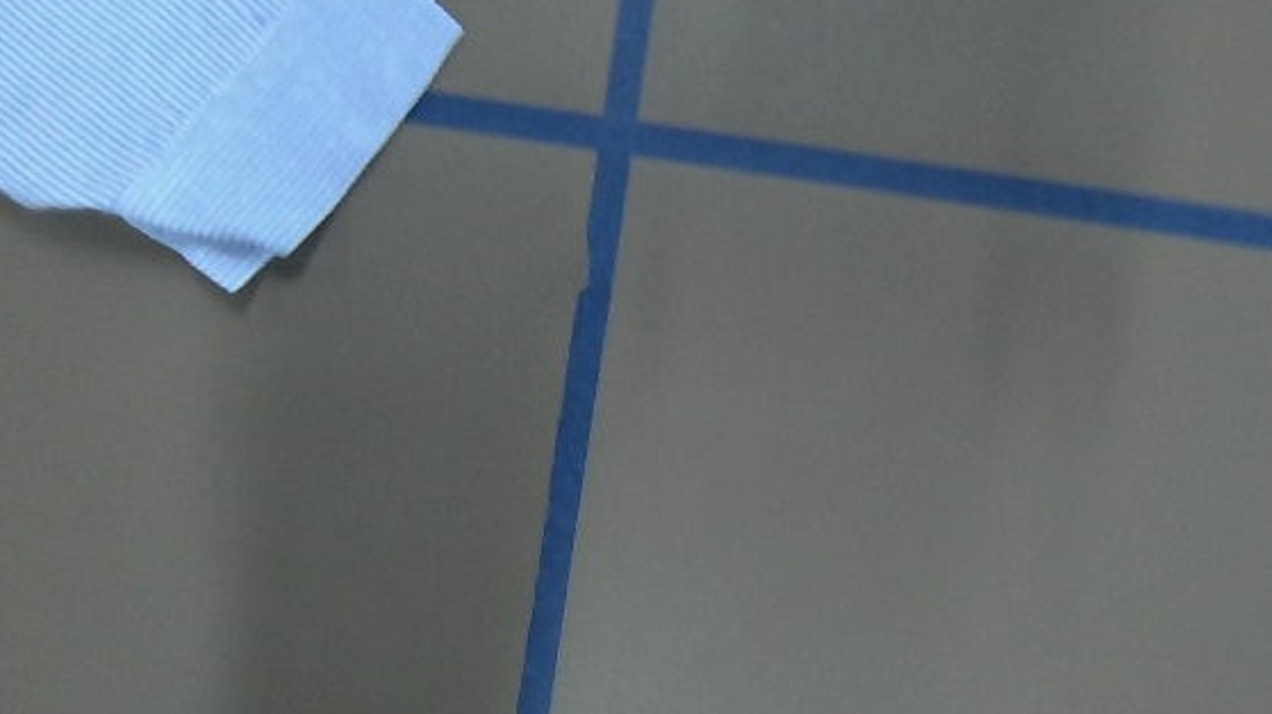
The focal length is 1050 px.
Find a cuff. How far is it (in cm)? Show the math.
Pixel: (283, 139)
Endpoints: (237, 73), (359, 175)
Size in pixels = sqrt((359 - 237)^2 + (175 - 73)^2) = 159 px
Real size: about 4.5 cm
Distance = focal length * real size / size in pixels = 1050 * 4.5 / 159 = 29.7 cm
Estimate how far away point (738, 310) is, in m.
0.308
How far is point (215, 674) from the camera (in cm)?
31.6
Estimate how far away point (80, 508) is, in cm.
31.4
